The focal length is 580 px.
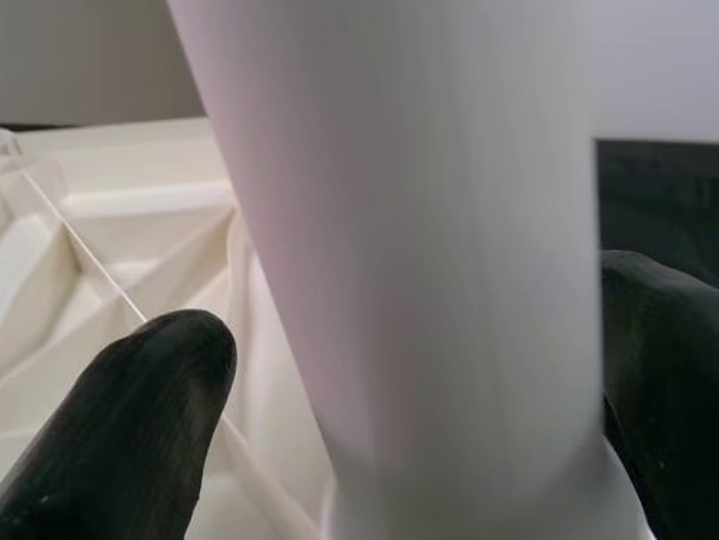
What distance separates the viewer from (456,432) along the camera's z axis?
0.061 metres

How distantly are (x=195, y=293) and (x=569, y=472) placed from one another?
25.3 centimetres

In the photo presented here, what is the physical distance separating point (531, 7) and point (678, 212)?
0.472m

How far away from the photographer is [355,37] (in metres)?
0.037

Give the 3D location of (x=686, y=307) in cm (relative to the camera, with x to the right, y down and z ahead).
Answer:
(3.9, 0.4, 6.9)

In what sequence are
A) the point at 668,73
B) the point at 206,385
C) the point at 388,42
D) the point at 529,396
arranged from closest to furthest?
the point at 388,42
the point at 529,396
the point at 206,385
the point at 668,73

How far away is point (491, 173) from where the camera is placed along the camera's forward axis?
0.044 m

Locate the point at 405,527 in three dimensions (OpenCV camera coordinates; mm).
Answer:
(5, 30, 69)

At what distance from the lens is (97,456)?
61 millimetres

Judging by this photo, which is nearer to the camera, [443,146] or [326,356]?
[443,146]

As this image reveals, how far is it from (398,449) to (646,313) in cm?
3.5

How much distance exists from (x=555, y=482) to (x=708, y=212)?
46.0 centimetres

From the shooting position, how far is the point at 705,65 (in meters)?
0.434

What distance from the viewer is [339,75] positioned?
0.039 meters

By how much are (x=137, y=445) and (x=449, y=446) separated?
3.4 cm

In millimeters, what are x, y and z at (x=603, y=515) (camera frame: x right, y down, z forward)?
(28, 28, 66)

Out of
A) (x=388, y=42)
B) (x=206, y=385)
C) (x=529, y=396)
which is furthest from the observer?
(x=206, y=385)

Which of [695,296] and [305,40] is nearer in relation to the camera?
[305,40]

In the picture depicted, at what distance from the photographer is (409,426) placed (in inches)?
2.46

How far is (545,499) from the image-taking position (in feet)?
0.205

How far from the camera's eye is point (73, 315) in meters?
0.270
